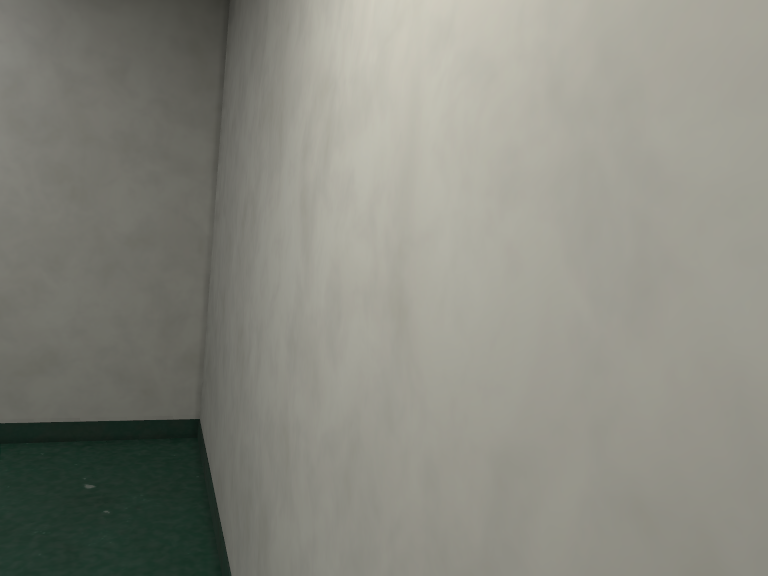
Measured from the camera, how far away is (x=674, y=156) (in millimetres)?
492

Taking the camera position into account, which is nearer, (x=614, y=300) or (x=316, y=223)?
(x=614, y=300)

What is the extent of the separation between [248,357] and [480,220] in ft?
5.634

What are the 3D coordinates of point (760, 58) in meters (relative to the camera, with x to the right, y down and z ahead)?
(0.254, -0.155, 0.426)

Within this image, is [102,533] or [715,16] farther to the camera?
[102,533]

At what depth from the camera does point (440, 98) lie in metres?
0.896

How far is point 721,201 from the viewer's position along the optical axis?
0.449 meters

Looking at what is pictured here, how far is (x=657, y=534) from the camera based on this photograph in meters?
0.488

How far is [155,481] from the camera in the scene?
3351 millimetres

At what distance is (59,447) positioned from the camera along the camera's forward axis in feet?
11.868

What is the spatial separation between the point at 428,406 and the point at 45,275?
3279 mm

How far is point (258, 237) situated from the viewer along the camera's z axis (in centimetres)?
226.8

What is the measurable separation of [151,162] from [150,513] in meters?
1.893

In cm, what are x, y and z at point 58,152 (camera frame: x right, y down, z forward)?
(-176.5, -73.5, 342.7)

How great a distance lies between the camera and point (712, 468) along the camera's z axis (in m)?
0.445

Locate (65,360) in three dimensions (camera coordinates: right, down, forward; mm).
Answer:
(-1827, 416, 3626)

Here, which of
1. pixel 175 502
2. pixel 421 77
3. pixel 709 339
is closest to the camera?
pixel 709 339

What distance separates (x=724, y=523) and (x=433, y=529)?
47.4 centimetres

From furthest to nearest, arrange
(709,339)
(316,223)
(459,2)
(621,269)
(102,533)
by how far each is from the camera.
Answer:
(102,533)
(316,223)
(459,2)
(621,269)
(709,339)

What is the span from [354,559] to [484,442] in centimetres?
53.1

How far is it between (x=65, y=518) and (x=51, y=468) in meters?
0.551

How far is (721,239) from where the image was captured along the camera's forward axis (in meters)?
0.448

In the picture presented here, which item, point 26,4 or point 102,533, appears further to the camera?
point 26,4
